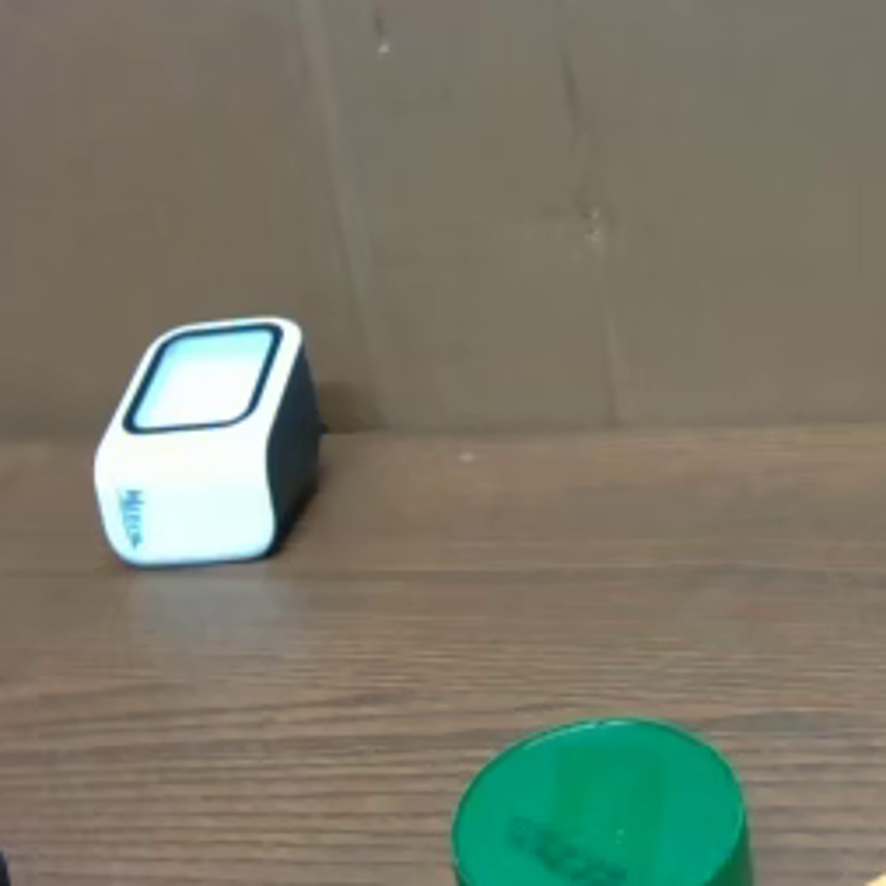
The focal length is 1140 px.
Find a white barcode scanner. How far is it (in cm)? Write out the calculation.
Pixel: (204, 460)
Edges: (100, 450), (320, 433)
Apparent size = sqrt((320 - 100)^2 + (450 - 433)^2) = 221 px
Physical size ≈ 11.1 cm
Distance = focal length * physical size / apparent size = 1140 * 11.1 / 221 = 57.3 cm
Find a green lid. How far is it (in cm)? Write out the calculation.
Pixel: (604, 852)
Edges: (457, 863), (751, 863)
Apparent size = 751 - 457 = 294 px
Physical size ≈ 6.3 cm
Distance = focal length * physical size / apparent size = 1140 * 6.3 / 294 = 24.4 cm
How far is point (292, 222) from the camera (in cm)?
66.1
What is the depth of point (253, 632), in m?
0.507
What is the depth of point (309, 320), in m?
0.687
